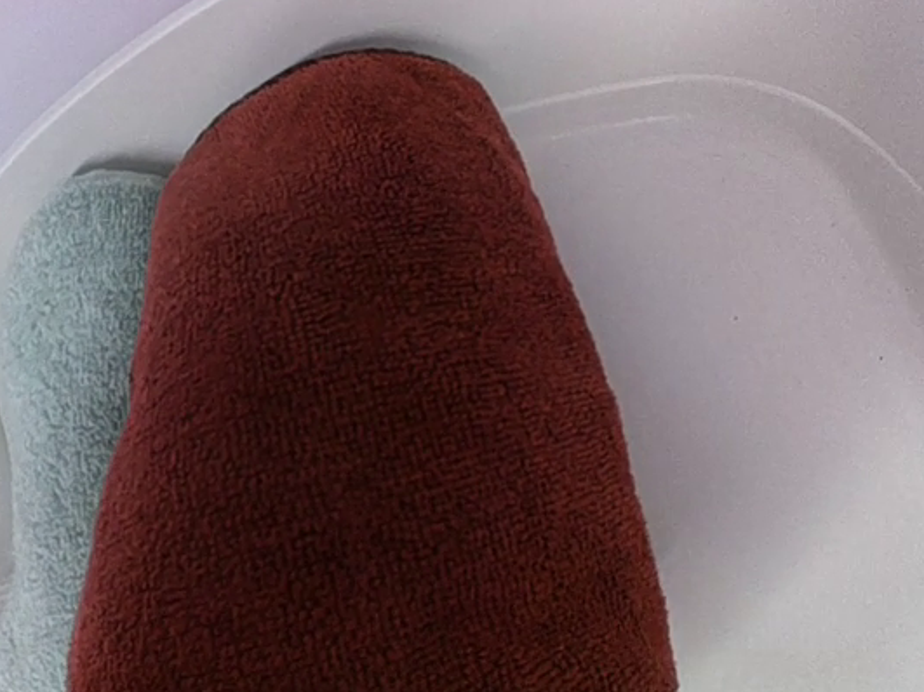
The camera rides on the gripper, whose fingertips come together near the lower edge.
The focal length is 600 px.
Query: You're looking through the wrist camera. How would you move to aim straight at the maroon towel near column 373, row 557? Roughly is fine.
Result: Left by 0 cm, then up by 4 cm
Query: You're looking through the wrist camera. How would you move to aim straight at the blue towel near column 66, row 317? Roughly is fine.
Result: Left by 7 cm, then up by 5 cm
